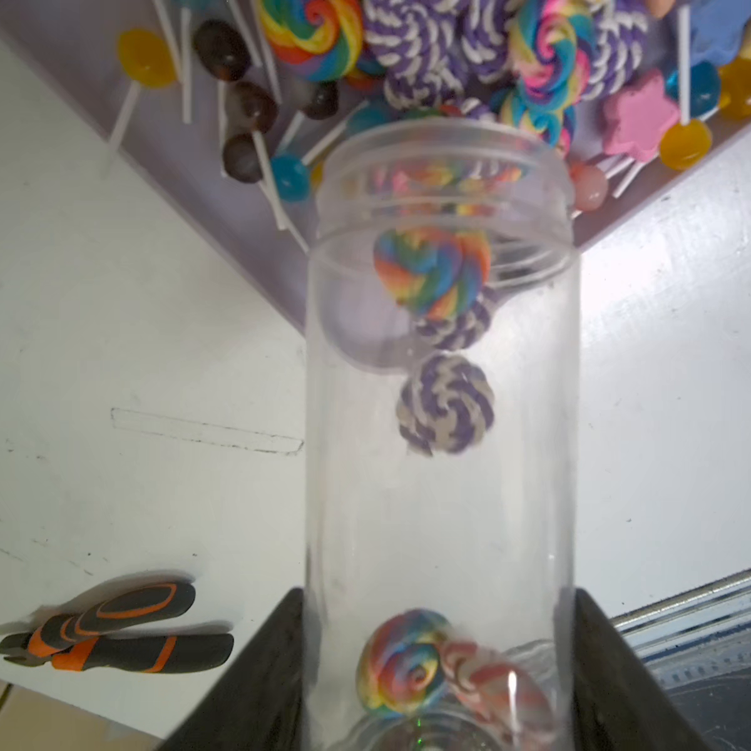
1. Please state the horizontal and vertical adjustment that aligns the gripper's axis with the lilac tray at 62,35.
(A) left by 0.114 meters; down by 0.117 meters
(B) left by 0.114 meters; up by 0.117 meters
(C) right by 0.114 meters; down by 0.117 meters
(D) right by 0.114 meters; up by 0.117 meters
B
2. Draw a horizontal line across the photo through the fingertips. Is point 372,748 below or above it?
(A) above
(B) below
B
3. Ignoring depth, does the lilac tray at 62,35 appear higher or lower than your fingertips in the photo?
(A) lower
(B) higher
B
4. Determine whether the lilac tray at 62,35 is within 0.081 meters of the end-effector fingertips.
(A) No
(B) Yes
A
